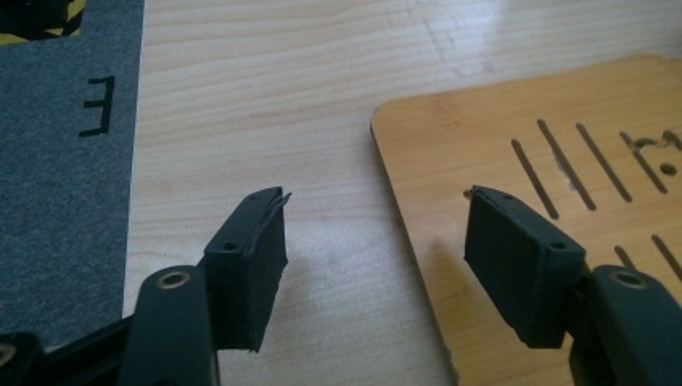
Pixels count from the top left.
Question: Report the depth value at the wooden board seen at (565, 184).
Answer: 12.6cm

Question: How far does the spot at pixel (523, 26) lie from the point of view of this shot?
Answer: 18.7cm

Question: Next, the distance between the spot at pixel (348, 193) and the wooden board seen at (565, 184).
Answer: 8.0cm

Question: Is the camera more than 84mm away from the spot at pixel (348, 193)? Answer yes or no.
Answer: yes

